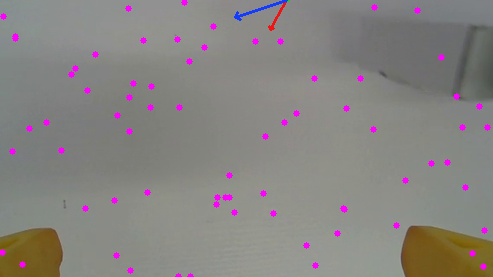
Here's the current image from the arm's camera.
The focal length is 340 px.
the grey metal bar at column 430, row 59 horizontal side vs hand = right
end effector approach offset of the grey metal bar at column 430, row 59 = 11.2 inches
